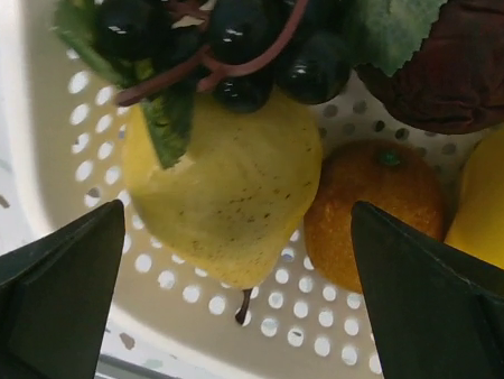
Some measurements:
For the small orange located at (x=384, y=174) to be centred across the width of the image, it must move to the left.
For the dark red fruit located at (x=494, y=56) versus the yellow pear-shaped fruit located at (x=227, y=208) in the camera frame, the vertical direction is up.
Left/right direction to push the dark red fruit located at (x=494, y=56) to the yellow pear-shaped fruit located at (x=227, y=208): left.
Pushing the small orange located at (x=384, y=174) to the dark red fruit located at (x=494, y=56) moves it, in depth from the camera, closer
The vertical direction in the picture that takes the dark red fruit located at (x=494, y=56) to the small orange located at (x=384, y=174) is down.
